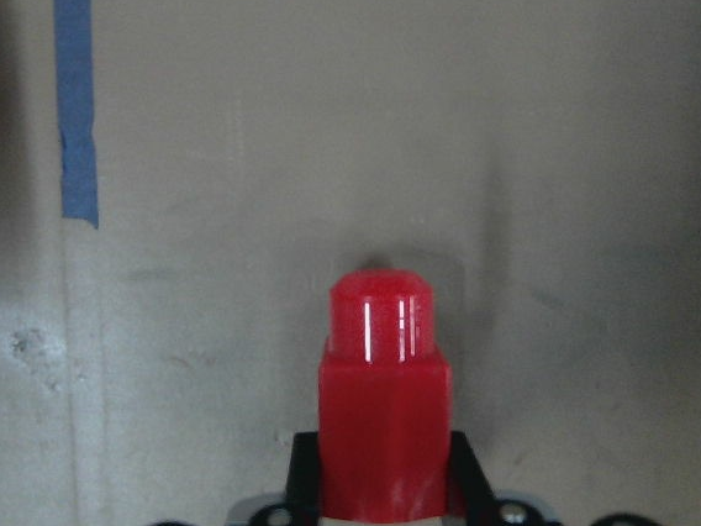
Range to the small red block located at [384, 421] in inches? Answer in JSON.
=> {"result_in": 5.3}
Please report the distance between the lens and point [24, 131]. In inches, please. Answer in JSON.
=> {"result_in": 6.0}
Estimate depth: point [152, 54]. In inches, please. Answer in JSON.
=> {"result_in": 5.9}
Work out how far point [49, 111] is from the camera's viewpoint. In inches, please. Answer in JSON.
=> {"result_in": 6.0}
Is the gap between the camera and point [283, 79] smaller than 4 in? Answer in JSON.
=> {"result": false}
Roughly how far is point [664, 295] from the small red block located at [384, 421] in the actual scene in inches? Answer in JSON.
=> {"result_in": 3.5}
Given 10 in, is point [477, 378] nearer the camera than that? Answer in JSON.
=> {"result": true}
